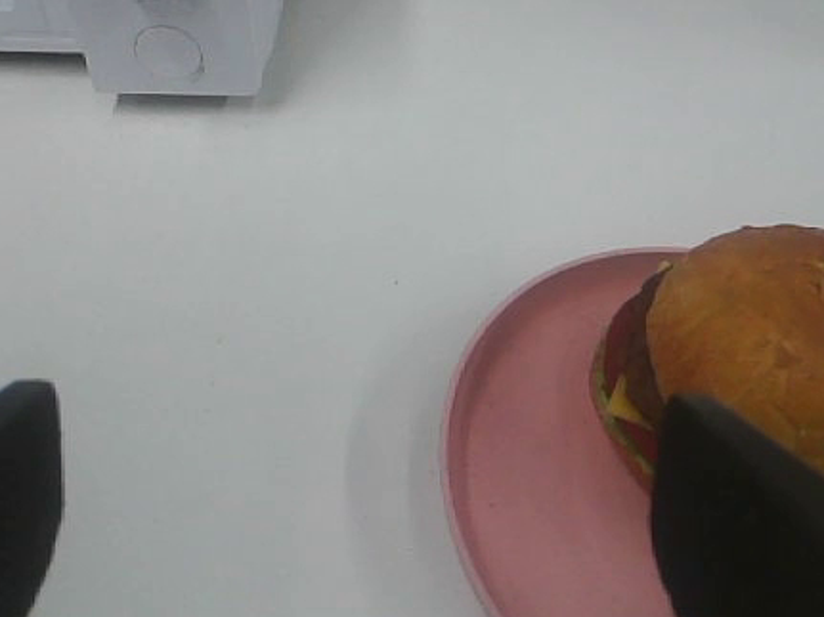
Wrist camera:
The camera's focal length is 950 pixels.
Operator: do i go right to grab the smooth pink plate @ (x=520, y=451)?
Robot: Yes.
